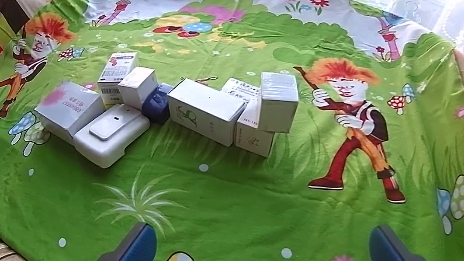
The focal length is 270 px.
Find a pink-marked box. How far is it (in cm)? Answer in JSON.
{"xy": [69, 110], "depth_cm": 26.2}
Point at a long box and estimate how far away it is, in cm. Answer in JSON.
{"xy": [207, 113], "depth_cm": 27.2}
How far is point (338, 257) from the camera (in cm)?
23.5
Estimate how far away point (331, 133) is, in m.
0.330
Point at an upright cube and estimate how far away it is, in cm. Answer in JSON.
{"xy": [279, 100], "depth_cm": 23.3}
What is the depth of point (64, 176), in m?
0.249
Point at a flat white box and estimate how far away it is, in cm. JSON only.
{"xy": [113, 133], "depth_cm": 26.4}
